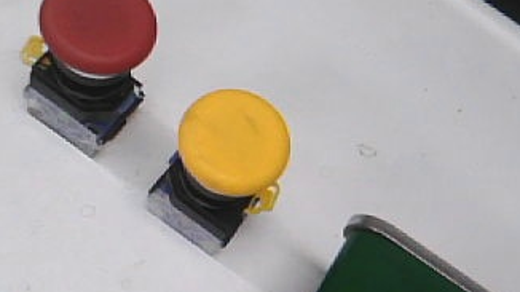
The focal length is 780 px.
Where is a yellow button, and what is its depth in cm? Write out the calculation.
Position in the image: (233, 134)
Edge pixels: (179, 143), (289, 143)
Apparent size = 289 - 179 = 110 px
Physical size ≈ 3.7 cm
Depth = focal length · physical size / apparent size = 780 · 3.7 / 110 = 26.2 cm
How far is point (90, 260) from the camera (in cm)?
30.5
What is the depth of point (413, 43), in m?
0.392
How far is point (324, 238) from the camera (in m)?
0.334
